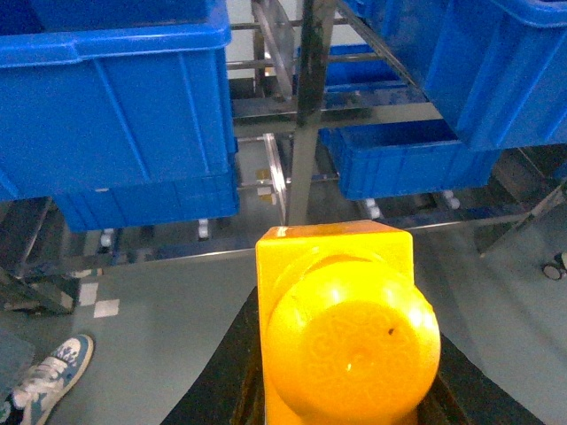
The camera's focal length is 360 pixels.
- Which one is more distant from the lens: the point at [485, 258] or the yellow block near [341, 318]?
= point at [485, 258]
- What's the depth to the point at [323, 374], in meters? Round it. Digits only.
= 0.06
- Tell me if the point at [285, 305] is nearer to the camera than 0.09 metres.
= Yes.
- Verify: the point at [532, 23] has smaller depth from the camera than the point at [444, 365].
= No.
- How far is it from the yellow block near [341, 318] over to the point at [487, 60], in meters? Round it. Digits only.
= 0.43
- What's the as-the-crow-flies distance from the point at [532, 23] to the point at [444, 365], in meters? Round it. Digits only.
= 0.37
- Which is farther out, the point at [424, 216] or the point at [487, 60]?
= point at [424, 216]
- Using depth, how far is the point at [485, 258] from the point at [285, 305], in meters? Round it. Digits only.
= 1.28
